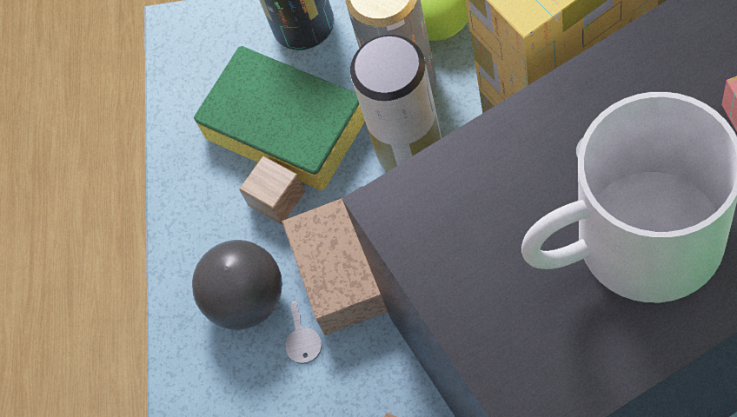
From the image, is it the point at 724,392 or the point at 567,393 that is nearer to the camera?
the point at 567,393

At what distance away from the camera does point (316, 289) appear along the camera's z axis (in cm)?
96.1

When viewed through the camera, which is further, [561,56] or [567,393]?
[561,56]

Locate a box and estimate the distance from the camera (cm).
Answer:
[333,268], 96.6 cm

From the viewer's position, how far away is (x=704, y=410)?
33.35 inches

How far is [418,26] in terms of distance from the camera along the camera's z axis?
37.86 inches

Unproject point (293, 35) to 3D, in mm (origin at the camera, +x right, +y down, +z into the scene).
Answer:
(-61, -140, 1065)

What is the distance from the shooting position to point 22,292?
2.092 m

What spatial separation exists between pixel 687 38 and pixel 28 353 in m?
1.480

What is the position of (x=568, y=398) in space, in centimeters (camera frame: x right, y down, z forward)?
(10.9, 10.4, 71.8)

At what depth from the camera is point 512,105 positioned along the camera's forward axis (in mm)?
797

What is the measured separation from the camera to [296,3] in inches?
40.34

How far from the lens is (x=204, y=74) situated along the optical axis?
3.594ft

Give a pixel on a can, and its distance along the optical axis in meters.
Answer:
(395, 98), 0.909 meters

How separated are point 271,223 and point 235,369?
0.394 feet

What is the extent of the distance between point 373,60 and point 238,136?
156 millimetres

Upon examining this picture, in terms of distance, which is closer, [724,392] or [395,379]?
[724,392]

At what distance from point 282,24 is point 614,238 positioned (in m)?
0.457

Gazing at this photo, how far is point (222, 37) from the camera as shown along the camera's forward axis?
1.108m
